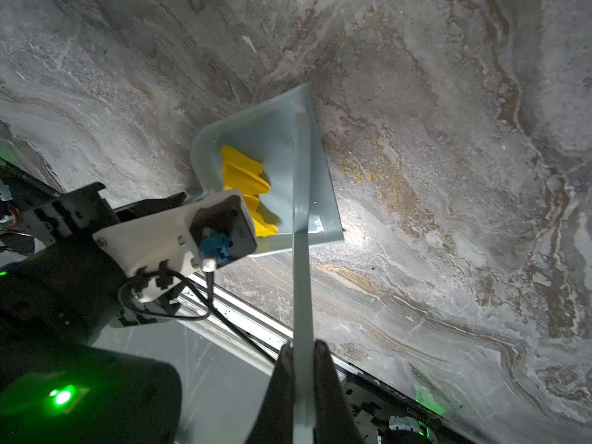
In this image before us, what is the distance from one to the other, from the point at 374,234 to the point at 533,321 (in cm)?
16.1

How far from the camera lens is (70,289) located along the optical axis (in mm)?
143

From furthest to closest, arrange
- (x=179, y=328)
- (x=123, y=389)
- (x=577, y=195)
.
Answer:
1. (x=179, y=328)
2. (x=577, y=195)
3. (x=123, y=389)

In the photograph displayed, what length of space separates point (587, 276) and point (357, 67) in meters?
0.24

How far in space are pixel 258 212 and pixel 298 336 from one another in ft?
0.57

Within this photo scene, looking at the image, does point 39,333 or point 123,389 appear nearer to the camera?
point 123,389

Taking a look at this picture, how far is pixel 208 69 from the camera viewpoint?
21.3 centimetres

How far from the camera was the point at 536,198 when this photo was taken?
0.604 feet

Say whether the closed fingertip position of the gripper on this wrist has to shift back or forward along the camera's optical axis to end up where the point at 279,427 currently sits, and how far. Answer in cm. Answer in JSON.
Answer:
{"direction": "back", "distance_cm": 3.5}

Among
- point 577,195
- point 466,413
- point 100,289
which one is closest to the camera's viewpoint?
point 100,289

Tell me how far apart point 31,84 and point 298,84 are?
29.5cm

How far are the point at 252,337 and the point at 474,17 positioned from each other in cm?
36.4

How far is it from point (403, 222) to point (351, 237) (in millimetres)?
48

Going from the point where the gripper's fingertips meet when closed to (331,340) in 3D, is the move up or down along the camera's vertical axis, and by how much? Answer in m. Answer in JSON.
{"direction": "down", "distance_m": 0.083}

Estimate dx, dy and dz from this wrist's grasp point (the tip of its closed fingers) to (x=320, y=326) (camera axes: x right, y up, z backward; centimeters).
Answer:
(2.8, -6.6, -19.7)

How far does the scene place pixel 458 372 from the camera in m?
0.27

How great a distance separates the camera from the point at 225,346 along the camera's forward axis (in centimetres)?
34.8

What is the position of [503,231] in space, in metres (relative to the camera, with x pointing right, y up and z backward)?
(0.170, -0.007, -0.199)

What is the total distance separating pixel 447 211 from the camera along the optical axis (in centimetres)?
20.5

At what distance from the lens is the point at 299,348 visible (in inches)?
3.44

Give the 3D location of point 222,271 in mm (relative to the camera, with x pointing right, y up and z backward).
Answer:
(-87, -55, -300)

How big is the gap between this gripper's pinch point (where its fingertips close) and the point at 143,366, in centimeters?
6.2

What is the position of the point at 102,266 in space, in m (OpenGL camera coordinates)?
(-0.119, -0.025, -0.158)

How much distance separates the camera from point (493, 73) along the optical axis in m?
0.16

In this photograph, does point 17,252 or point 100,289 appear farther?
point 17,252

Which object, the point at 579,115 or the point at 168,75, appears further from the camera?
the point at 168,75

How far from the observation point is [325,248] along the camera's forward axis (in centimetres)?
25.1
